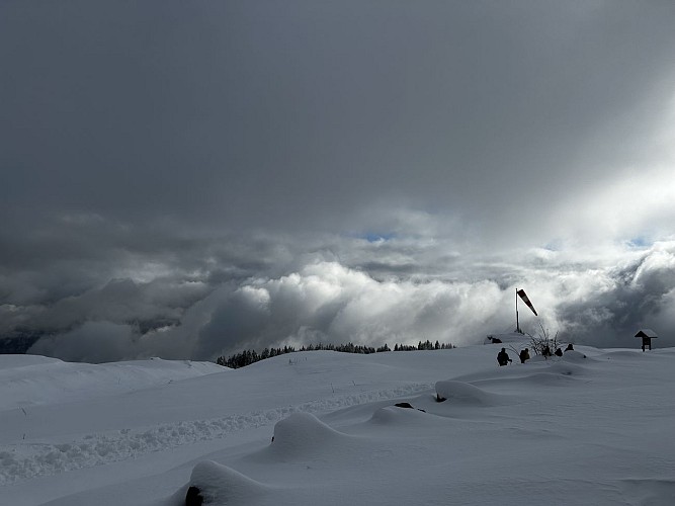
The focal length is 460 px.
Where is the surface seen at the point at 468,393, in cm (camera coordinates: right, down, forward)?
(199, 213, 707)

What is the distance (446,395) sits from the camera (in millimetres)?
7320

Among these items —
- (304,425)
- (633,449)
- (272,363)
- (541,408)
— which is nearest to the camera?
(633,449)

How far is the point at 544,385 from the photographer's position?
848 cm

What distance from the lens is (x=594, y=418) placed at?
5.32 m

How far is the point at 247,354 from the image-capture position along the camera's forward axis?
235ft

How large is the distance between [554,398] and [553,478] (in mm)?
4053

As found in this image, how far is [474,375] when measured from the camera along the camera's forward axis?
11.8 m

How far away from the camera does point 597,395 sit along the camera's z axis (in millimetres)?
6816

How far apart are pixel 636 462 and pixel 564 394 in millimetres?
4046

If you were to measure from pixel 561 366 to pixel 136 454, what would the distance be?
8.45m

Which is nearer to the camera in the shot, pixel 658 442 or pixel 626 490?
pixel 626 490

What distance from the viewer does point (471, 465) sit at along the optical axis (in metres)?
3.75

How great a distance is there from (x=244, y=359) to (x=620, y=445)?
229 feet

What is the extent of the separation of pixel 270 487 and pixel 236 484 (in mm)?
277

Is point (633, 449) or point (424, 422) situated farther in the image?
point (424, 422)

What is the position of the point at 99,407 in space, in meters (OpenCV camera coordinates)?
(-6.70, 4.35, 13.08)

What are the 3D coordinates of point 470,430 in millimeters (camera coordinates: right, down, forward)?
(1468, 1966, 5141)

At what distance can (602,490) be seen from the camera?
301 cm

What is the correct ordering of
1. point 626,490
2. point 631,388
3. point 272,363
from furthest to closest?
point 272,363 → point 631,388 → point 626,490

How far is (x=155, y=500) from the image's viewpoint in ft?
13.6

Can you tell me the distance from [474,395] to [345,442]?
297cm

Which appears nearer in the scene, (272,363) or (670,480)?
(670,480)
